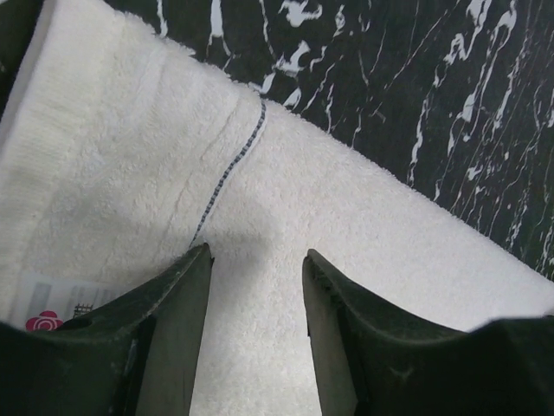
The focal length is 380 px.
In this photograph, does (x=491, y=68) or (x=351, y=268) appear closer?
(x=351, y=268)

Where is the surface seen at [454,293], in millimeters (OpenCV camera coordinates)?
(134, 64, 287)

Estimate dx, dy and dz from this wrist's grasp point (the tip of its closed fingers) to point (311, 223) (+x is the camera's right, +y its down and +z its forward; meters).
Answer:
(0.026, -0.013, 0.034)

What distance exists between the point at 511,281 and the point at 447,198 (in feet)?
0.50

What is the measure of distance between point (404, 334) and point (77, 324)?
0.213ft

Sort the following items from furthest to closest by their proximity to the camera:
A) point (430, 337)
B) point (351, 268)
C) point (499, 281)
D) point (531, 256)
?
point (531, 256), point (499, 281), point (351, 268), point (430, 337)

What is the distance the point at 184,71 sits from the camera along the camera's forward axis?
13.0 cm

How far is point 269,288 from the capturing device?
17.3 centimetres

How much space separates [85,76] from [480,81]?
255 mm

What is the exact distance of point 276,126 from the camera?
159 mm

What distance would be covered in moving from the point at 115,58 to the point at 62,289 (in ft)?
0.25

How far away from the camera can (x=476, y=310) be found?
315 millimetres

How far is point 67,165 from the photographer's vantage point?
0.368 feet

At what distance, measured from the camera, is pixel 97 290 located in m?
0.12

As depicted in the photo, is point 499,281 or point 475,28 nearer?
point 475,28

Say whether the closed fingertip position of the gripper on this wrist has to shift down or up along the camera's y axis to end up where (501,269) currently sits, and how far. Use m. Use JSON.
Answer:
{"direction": "down", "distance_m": 0.033}

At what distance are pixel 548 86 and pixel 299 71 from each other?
0.948ft

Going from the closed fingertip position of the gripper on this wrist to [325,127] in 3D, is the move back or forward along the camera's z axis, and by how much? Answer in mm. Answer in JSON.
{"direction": "forward", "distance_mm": 31}

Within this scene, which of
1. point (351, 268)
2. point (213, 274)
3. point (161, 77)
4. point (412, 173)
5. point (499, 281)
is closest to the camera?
point (161, 77)

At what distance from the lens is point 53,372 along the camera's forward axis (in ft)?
0.15

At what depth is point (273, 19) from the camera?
0.496ft

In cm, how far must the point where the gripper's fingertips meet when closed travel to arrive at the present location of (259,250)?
1.7

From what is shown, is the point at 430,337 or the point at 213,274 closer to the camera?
the point at 430,337

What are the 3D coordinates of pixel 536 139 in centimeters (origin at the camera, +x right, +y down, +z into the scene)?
(23.0, -6.1, 34.2)

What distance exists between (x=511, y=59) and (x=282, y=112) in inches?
8.76

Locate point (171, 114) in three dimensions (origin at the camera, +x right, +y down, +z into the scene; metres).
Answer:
(-0.037, -0.032, 0.128)

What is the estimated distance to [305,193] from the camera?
6.94 inches
